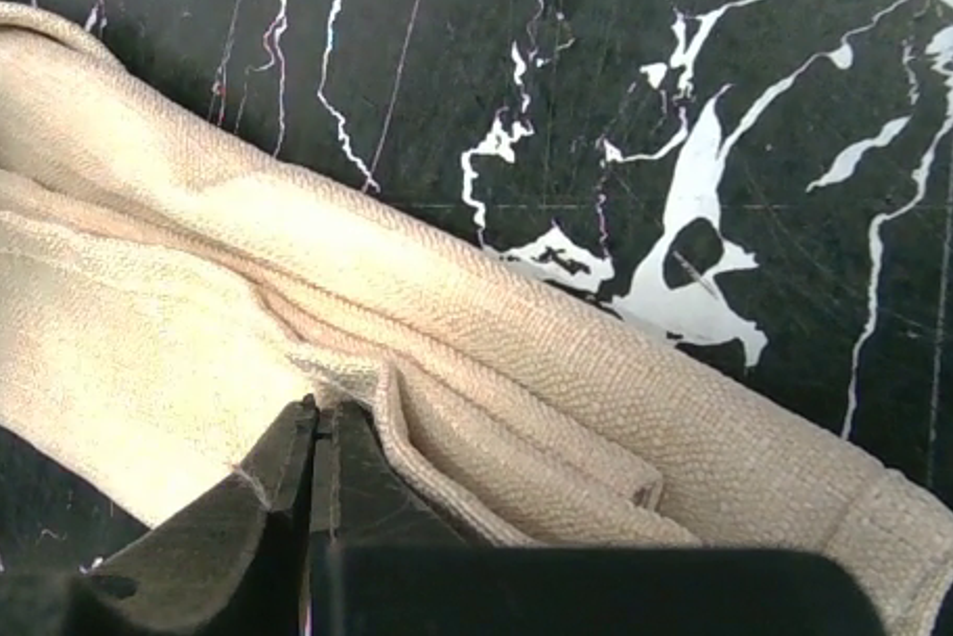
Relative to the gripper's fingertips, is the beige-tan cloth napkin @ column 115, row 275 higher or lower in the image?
higher

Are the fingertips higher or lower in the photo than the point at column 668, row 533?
higher

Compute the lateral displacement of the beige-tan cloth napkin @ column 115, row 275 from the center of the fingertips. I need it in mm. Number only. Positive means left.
+38

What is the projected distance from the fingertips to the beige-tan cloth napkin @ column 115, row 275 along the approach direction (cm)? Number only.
3.4

